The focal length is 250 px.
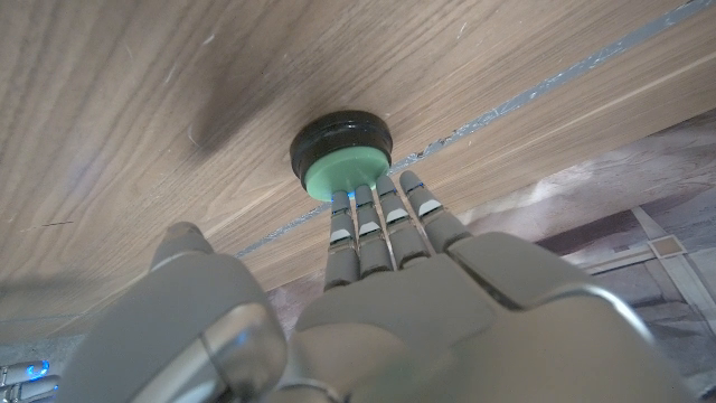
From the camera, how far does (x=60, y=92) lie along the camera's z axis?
10.3cm

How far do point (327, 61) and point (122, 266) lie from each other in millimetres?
271

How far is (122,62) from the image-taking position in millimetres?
98

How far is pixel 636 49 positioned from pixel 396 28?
0.516ft

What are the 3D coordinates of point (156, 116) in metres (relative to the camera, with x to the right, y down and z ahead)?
(-0.095, -0.040, 0.121)

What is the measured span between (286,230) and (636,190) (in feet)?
1.678

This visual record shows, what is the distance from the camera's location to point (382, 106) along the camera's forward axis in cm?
14.5

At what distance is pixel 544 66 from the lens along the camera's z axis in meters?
0.146

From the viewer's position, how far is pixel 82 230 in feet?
0.593

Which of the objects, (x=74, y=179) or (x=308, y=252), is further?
(x=308, y=252)

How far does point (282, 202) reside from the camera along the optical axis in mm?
206

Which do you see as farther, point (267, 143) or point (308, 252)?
point (308, 252)

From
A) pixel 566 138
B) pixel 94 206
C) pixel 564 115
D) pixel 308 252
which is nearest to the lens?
pixel 94 206

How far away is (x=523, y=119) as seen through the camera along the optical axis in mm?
183

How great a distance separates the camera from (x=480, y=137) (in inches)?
7.50

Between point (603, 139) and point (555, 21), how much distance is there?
0.579 ft

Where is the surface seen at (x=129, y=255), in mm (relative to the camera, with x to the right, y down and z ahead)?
(-201, 40, 225)

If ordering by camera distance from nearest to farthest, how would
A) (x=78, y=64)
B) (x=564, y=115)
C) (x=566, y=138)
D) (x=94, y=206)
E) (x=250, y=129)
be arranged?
(x=78, y=64)
(x=250, y=129)
(x=94, y=206)
(x=564, y=115)
(x=566, y=138)

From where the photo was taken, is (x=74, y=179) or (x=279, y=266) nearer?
(x=74, y=179)

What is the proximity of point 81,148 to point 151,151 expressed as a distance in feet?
0.095

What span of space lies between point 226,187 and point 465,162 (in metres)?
0.192

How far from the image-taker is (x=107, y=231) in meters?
0.188

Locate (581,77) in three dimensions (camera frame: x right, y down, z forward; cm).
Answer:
(14.7, -7.6, 16.1)
